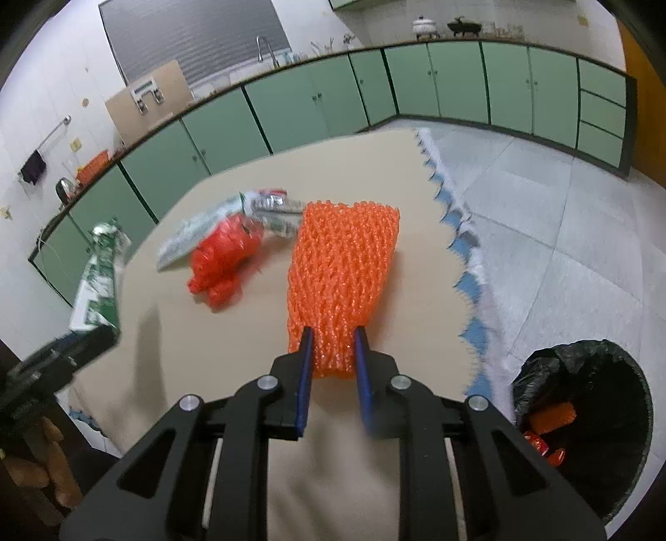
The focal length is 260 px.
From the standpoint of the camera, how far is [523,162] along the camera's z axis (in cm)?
110.0

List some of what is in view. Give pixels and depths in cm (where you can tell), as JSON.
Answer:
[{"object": "black liner", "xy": [591, 416]}, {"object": "red plastic bag", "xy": [221, 262], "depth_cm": 21.9}, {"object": "orange foam net sleeve", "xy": [341, 266]}, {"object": "beige table", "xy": [375, 167], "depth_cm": 31.6}]

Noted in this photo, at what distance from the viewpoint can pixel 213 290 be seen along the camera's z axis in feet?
0.717

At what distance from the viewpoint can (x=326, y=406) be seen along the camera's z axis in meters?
0.135

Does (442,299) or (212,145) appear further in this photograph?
(212,145)

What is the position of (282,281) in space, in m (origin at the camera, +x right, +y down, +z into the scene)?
(-0.045, 0.007, 0.219)

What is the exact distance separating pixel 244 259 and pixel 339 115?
6.193ft

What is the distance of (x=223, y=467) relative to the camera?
43 millimetres

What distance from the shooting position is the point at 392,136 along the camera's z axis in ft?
1.262

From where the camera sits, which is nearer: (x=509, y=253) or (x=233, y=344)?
(x=233, y=344)

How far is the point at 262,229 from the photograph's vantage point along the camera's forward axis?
24.2cm

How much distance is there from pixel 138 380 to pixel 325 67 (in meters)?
2.046

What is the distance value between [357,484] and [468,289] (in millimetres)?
137

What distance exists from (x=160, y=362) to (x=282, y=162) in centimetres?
39.6

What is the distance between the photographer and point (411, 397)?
71 mm

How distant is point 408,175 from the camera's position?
0.897ft

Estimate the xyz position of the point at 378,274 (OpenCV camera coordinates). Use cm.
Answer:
(2.5, 0.1, 14.6)

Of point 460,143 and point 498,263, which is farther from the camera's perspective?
point 460,143
